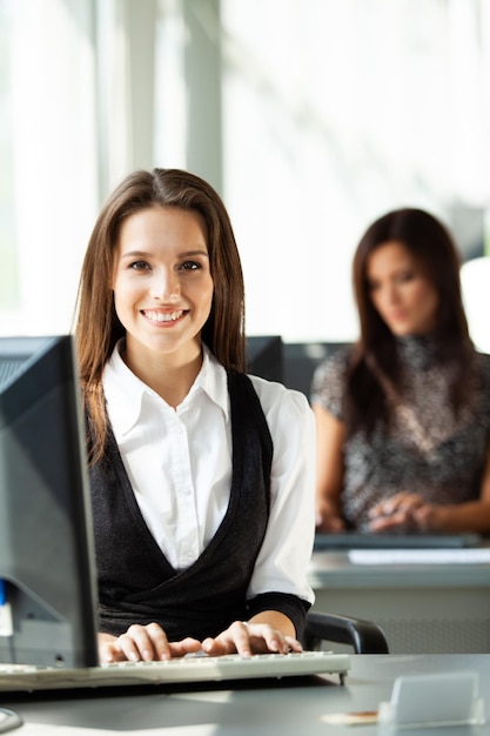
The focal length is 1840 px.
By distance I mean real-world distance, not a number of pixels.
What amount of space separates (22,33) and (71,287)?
85 cm

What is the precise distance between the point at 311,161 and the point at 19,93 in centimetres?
172

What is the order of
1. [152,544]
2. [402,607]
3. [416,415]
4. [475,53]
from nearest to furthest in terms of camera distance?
[152,544]
[402,607]
[416,415]
[475,53]

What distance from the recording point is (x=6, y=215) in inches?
237

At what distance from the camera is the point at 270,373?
10.8 ft

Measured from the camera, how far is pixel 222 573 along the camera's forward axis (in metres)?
2.83

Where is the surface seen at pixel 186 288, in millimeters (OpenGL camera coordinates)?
(-93, 126, -2919)

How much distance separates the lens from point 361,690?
7.58ft

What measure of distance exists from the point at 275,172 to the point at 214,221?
14.4 ft

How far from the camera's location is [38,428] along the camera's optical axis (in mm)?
1968

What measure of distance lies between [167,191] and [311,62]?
4.49m

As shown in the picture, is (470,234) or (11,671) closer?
(11,671)

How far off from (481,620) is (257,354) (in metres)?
1.03

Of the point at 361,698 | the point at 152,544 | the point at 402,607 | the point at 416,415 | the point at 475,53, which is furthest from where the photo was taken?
the point at 475,53

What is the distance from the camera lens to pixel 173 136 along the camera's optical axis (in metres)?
7.25

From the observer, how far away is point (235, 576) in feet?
9.35

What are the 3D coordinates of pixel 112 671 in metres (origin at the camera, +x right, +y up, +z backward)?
(-0.16, -0.37, -2.26)

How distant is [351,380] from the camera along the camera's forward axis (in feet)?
16.0

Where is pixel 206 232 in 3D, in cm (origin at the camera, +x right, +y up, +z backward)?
(-6, 22, -304)

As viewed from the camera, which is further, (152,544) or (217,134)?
(217,134)

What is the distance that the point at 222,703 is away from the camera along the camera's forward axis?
224cm

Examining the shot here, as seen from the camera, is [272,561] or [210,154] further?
[210,154]

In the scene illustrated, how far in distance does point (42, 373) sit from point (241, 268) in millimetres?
1203
